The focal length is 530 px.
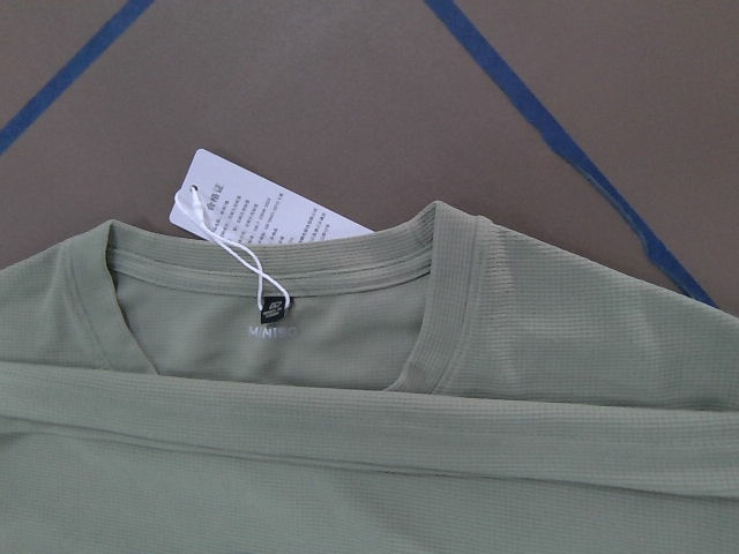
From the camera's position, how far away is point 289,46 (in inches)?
10.30

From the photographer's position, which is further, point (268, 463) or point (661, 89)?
point (268, 463)

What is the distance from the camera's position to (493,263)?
0.249 m

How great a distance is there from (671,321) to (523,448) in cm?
8.7

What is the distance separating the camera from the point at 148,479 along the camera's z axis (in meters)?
0.275

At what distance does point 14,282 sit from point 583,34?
1.007 ft

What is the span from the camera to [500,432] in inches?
9.77

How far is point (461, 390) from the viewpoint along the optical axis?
0.828ft

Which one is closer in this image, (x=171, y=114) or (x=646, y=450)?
(x=646, y=450)

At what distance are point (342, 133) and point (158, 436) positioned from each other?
18.0 centimetres

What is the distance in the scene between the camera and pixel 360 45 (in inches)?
10.11

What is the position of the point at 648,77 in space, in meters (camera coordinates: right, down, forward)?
(0.124, -0.089, 0.239)

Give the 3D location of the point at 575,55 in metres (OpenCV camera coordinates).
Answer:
(0.093, -0.100, 0.243)

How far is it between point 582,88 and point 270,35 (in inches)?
5.93

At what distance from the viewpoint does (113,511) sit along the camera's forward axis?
27.8 centimetres

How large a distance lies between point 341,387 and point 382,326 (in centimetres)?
3.7

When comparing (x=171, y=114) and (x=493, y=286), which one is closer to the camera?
(x=493, y=286)

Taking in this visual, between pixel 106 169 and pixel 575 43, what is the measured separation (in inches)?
9.32

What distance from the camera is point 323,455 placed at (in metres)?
0.261

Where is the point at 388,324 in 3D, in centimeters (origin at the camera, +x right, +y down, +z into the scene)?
(0.8, 2.4, 25.5)

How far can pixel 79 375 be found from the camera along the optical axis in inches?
10.99
